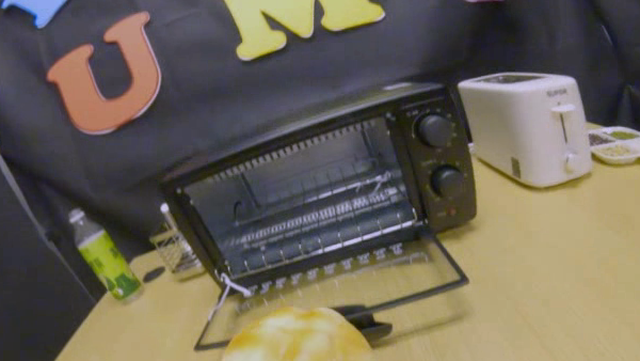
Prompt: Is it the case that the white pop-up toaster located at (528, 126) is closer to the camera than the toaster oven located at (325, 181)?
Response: yes

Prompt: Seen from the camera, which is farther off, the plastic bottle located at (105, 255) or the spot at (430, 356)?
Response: the plastic bottle located at (105, 255)

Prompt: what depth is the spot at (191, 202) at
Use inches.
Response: 15 in

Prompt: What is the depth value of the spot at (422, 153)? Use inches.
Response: 14 in

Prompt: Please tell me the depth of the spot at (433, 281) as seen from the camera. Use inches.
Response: 12 in

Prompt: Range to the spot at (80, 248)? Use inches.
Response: 19 in

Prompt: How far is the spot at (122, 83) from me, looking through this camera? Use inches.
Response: 28 in

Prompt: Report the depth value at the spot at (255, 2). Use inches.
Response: 28 in

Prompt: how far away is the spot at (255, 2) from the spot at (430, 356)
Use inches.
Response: 33 in

